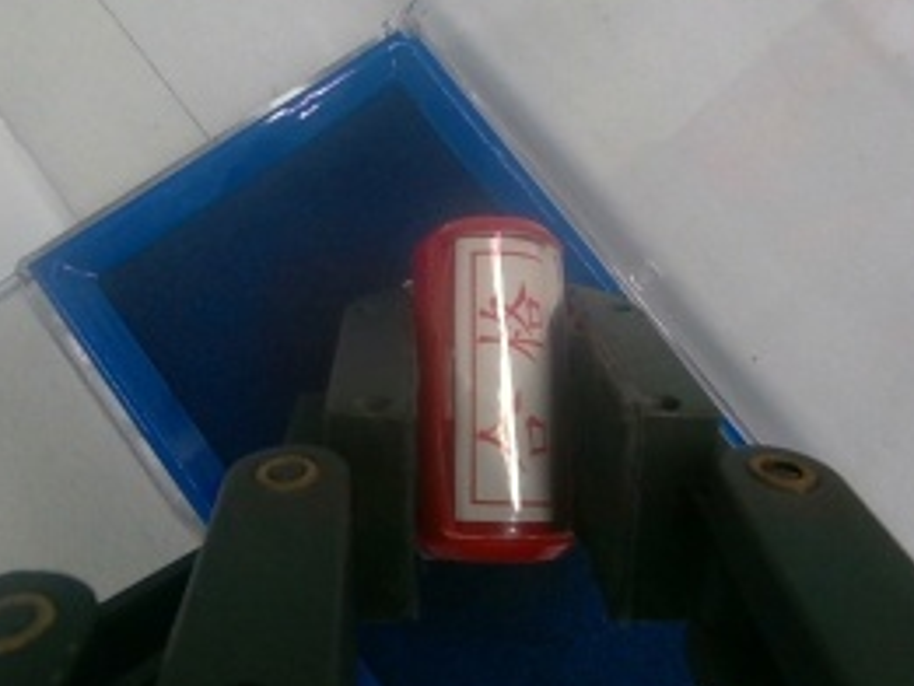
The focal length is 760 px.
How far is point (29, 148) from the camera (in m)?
0.152
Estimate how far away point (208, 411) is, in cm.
12.8
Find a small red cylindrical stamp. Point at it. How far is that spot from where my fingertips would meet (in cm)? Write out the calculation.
Where the fingertips would meet: at (479, 355), depth ≈ 11.2 cm
Small red cylindrical stamp: at (488, 271), depth ≈ 9.2 cm
Forward = object depth - fingertip depth = 9.2 - 11.2 = -2.0 cm
Right of the fingertips ≈ 0.0 cm
Down from the fingertips ≈ -1.1 cm
Straight-line distance = sqrt(forward^2 + right^2 + down^2) = sqrt((-2.0)^2 + 0.0^2 + (-1.1)^2) = 2.3 cm
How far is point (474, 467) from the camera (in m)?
0.086
